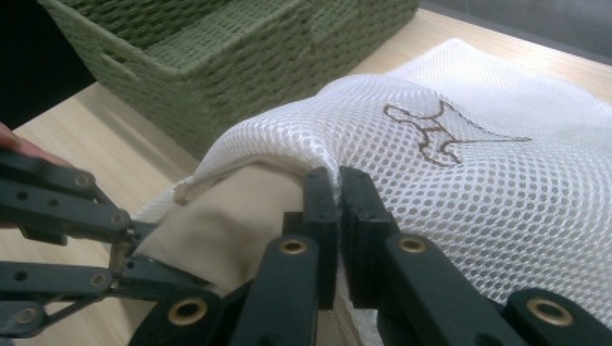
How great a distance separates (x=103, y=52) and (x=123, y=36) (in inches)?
4.36

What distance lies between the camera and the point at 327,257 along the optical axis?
7.9 cm

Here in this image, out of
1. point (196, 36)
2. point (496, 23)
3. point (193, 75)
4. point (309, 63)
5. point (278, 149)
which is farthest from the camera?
point (496, 23)

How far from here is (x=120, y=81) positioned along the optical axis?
0.339 meters

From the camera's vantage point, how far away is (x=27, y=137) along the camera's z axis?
0.363 metres

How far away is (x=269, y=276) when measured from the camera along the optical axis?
6.1cm

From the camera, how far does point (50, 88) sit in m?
0.476

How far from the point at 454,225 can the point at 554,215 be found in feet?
0.149

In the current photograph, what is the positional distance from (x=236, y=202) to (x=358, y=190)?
0.053 meters

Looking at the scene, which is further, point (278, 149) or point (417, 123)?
point (417, 123)

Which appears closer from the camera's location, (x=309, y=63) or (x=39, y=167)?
(x=39, y=167)

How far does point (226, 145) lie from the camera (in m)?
0.138

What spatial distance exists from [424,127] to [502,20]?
5.883 feet

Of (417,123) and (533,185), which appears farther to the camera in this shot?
(417,123)

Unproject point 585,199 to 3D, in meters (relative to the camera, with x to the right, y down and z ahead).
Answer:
(0.121, 0.011, 0.140)

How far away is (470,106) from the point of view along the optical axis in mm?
329

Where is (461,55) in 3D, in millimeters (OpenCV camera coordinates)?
(188, -141, 389)

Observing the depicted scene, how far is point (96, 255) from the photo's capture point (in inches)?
10.94

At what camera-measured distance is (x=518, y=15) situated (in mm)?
1570

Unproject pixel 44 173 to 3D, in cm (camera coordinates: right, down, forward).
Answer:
(-10.8, 0.0, 13.1)

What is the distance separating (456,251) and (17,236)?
0.364 metres

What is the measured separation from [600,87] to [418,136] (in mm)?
358

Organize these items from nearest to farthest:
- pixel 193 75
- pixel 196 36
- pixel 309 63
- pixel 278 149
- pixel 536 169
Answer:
1. pixel 278 149
2. pixel 536 169
3. pixel 193 75
4. pixel 309 63
5. pixel 196 36
